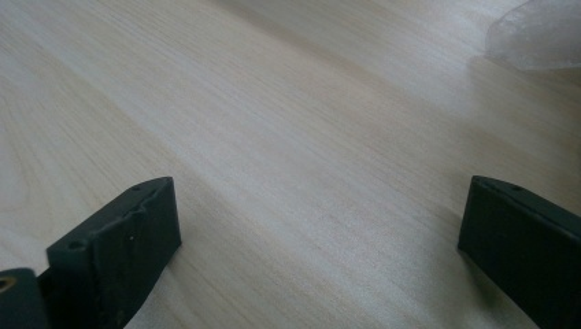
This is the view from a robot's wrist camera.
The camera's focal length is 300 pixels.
The point at (318, 108) appears at a camera distance of 12.2cm.
The scene depth at the point at (261, 228) is 10.0cm.
The range offset of the point at (483, 47) beyond the point at (119, 136) is 2.1cm.
Measured from the camera, the point at (206, 215) is 10.2cm away.
